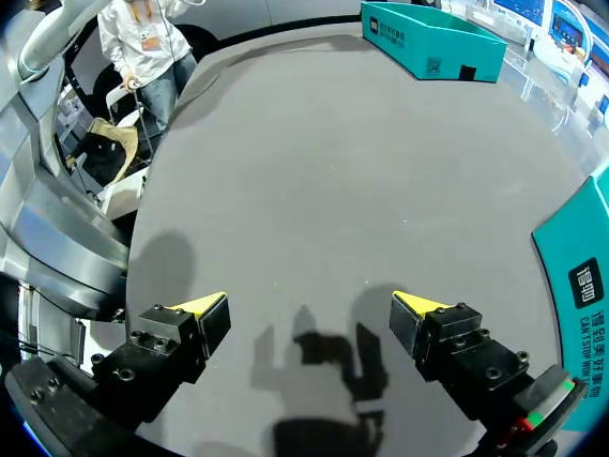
Quick one: depth of the surface at 332,198, in m?
Roughly 0.283 m
What's the camera depth reading for the surface at 313,143, in m?
Roughly 0.332 m
Next: the surface at 472,117 or the surface at 477,257, which is closer to the camera?
The surface at 477,257
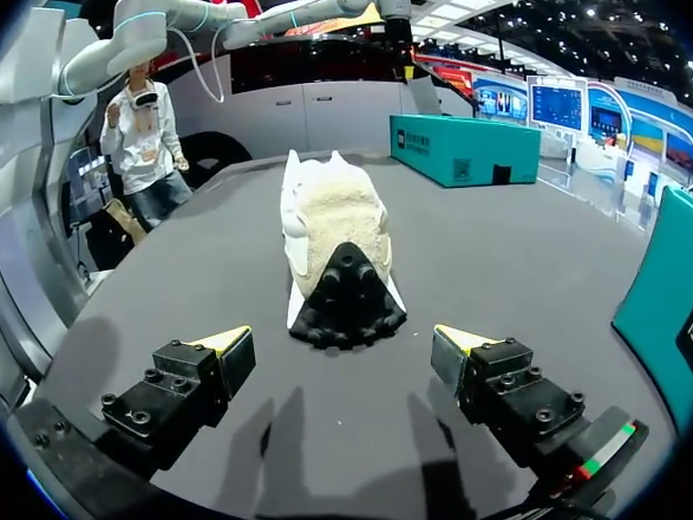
Quick one: depth of the surface at 390,153, in m?
Roughly 0.829 m
What's the camera depth reading for the surface at 455,148, in m?
Roughly 0.420 m
Next: the surface at 494,369 or the surface at 435,389, which is closer to the camera?
The surface at 494,369
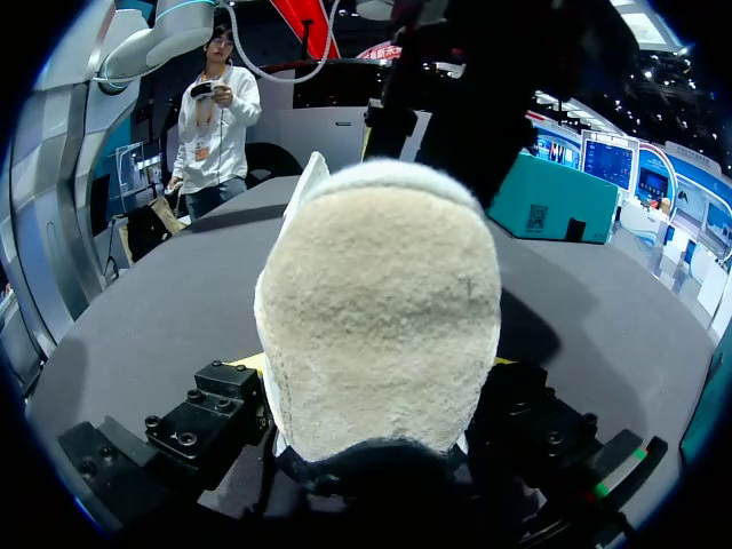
Quick one: depth of the surface at 321,109, in m?
Roughly 2.096 m
What's the camera depth reading for the surface at 267,140, in m?
Roughly 2.181 m
Next: the surface at 182,184 or the surface at 283,177, which is closer to the camera?
The surface at 283,177
